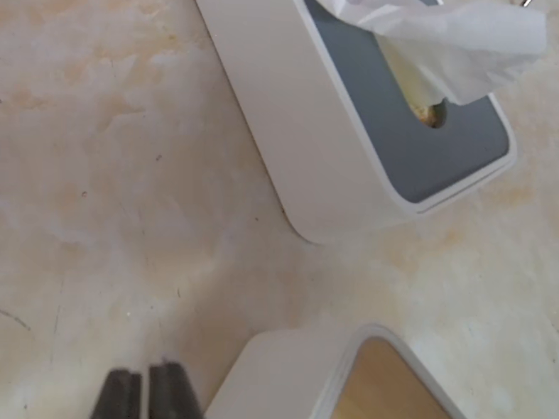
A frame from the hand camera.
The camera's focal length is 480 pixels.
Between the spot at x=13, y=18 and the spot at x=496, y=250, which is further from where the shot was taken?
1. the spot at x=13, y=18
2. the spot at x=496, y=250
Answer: 2.
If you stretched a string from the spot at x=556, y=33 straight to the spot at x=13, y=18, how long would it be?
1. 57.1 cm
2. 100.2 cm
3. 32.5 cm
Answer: 1.
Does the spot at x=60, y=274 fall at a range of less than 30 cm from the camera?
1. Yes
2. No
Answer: 1.
